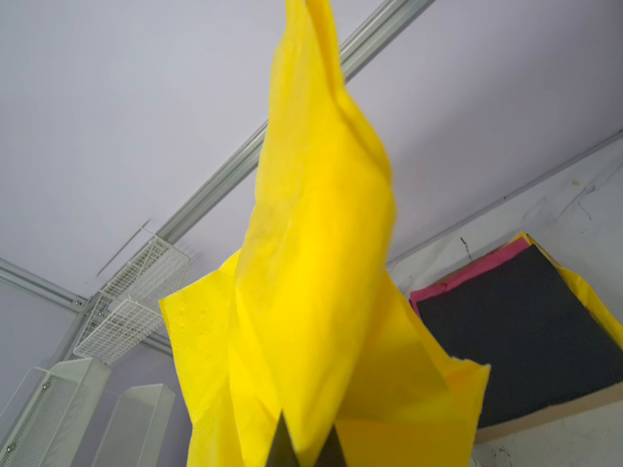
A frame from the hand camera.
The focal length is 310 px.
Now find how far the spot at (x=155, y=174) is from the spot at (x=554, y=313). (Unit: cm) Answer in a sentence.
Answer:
The real-world distance between the spot at (x=554, y=313) and the spot at (x=155, y=174) is approximately 65.7cm.
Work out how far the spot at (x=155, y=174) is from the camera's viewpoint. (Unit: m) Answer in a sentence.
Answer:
The spot at (x=155, y=174) sits 0.572m from the camera.
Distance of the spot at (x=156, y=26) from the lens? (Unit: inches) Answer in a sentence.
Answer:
From the viewpoint of this photo, the spot at (x=156, y=26) is 16.7in away.
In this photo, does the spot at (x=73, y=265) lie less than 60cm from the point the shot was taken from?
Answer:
No.
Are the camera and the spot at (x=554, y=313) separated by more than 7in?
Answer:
Yes.
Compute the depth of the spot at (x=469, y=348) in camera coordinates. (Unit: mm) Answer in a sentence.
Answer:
Along the camera's viewing axis, the spot at (x=469, y=348) is 454mm out.
